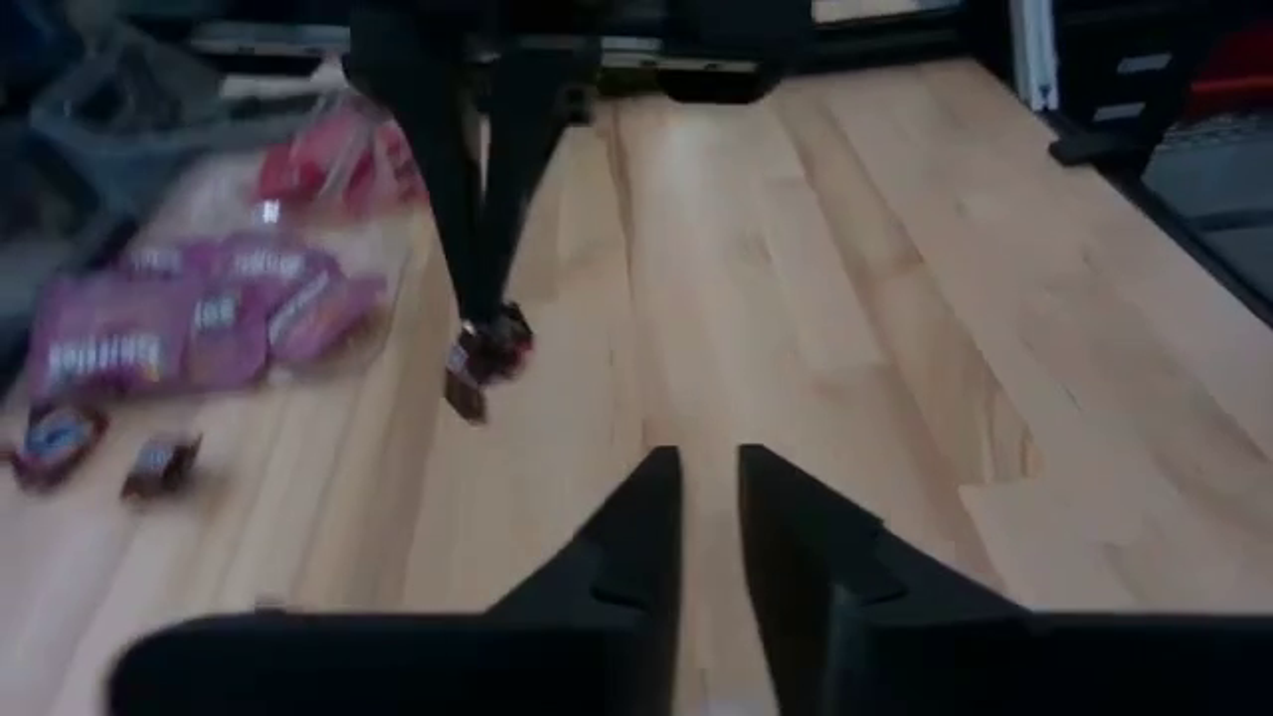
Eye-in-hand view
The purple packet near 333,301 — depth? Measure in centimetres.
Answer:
39.5 cm
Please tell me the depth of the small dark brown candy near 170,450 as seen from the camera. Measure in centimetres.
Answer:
31.8 cm
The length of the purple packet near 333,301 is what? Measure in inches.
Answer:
2.8 in
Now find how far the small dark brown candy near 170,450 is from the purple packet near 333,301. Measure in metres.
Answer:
0.121 m
